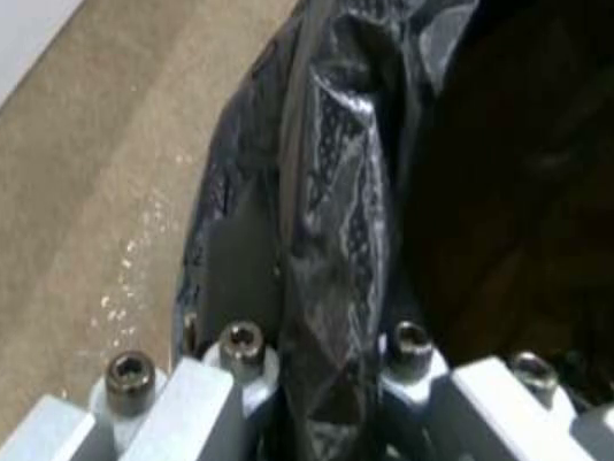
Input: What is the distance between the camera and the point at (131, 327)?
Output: About 60.4 cm.
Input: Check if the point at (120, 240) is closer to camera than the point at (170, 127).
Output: Yes.
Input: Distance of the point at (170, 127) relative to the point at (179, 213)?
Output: It's about 10.8 cm.
